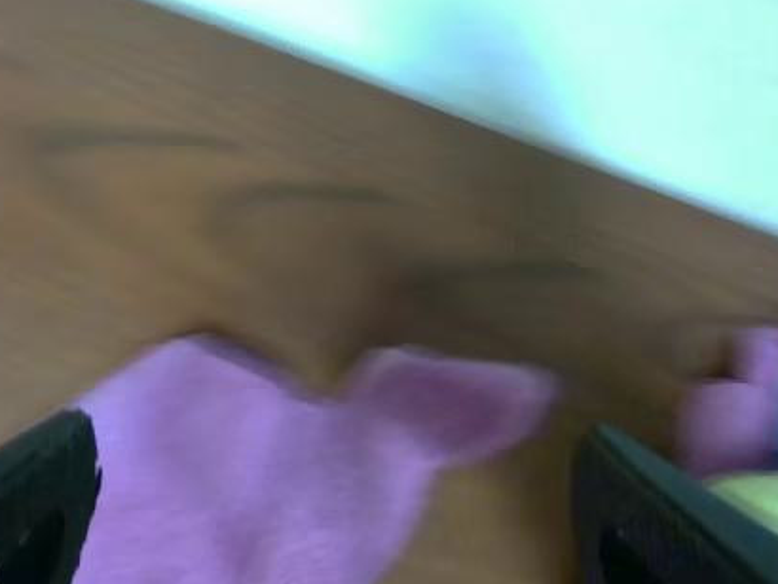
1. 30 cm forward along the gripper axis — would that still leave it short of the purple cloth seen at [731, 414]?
nope
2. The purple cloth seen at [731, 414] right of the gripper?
yep
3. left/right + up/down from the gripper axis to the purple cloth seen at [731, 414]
right by 19.4 cm and down by 12.9 cm
